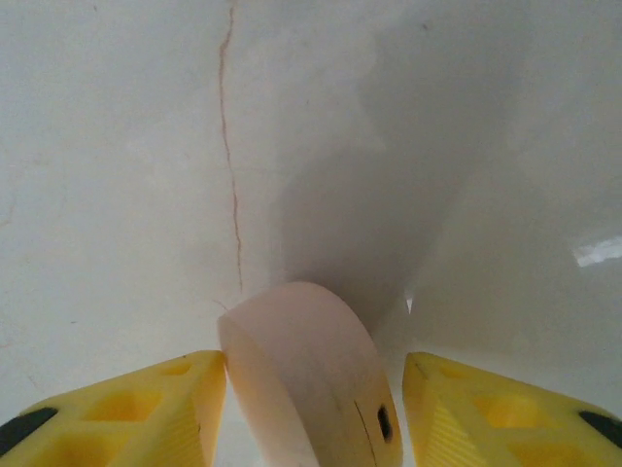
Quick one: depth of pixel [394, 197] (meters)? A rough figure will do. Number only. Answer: 0.09
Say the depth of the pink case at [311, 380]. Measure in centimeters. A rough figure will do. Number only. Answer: 7
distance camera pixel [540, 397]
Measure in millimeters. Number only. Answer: 68
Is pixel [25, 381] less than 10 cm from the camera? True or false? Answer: False
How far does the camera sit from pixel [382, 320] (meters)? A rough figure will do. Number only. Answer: 0.10
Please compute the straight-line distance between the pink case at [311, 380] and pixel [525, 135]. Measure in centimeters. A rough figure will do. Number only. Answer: 6
